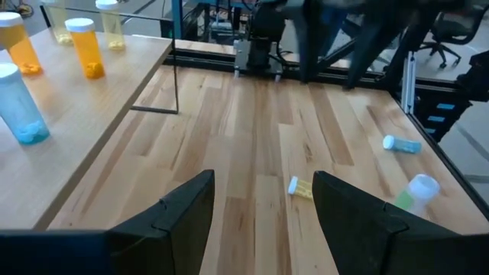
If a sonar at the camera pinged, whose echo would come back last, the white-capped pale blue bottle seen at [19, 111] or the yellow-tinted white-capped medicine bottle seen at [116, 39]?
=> the yellow-tinted white-capped medicine bottle
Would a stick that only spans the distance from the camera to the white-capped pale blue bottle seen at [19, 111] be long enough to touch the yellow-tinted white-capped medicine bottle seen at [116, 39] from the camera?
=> no
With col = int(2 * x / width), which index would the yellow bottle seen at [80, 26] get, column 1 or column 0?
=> column 0
